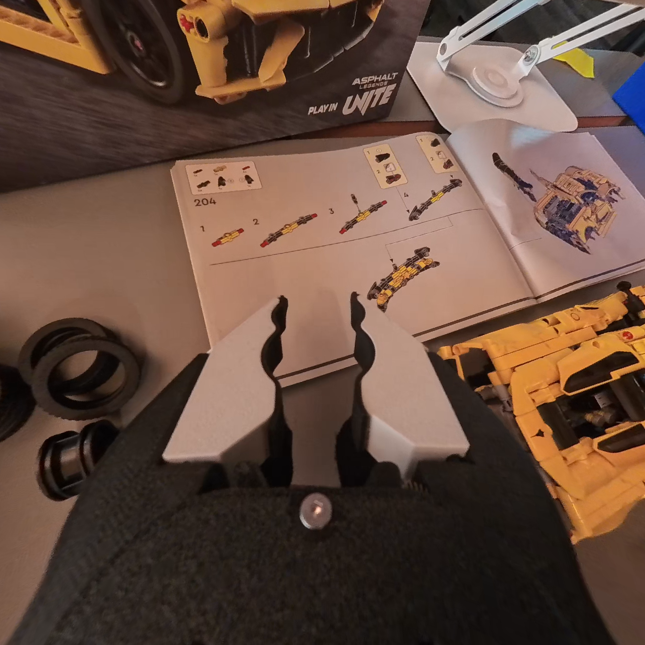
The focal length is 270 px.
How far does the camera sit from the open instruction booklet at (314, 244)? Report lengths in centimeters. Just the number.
21.5
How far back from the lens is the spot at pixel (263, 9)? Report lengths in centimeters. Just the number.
16.6
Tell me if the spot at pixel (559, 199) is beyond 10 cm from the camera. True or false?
true
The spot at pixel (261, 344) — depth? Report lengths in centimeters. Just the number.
9.7
